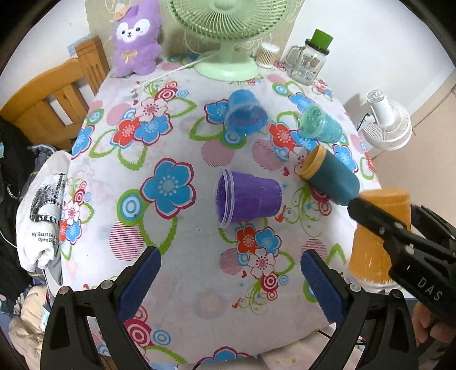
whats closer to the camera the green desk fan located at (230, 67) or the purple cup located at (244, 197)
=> The purple cup
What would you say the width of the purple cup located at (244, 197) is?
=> 5.7 centimetres
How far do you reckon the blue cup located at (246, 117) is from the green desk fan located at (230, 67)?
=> 18.4 centimetres
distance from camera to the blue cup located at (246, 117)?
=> 30.4 centimetres
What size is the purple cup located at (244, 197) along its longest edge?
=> 9.2 centimetres
